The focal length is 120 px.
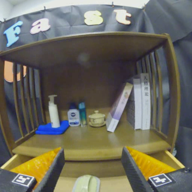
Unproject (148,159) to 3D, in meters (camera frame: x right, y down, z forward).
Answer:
(0.054, 0.073, 0.097)

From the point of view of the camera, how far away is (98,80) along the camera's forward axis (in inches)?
24.75

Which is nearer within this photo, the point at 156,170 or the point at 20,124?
the point at 156,170

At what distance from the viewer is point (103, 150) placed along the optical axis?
1.105ft

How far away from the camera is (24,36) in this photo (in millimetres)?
936

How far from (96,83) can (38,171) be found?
0.577 m

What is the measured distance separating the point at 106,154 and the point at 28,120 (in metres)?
0.384

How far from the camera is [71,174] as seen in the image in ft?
1.046

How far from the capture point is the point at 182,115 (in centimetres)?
76.7

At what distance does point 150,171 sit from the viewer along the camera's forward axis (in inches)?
3.05

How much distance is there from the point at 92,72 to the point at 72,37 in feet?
1.133

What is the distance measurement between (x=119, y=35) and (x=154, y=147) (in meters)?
0.390

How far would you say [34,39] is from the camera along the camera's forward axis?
3.148 feet

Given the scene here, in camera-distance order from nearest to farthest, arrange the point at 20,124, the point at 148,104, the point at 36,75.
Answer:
the point at 20,124
the point at 148,104
the point at 36,75

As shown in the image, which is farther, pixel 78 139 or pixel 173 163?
pixel 78 139

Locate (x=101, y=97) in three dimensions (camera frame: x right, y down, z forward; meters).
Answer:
(0.028, 0.011, 0.634)

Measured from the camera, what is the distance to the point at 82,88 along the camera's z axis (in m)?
0.631

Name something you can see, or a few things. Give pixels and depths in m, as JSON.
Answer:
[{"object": "white pump bottle", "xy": [54, 111], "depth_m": 0.561}, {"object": "top shelf", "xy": [82, 45], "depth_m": 0.353}, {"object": "lidded cup", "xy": [96, 118], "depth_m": 0.561}, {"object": "blue cloth", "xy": [51, 131], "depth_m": 0.496}, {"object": "grey dish", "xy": [86, 188], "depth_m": 0.225}]
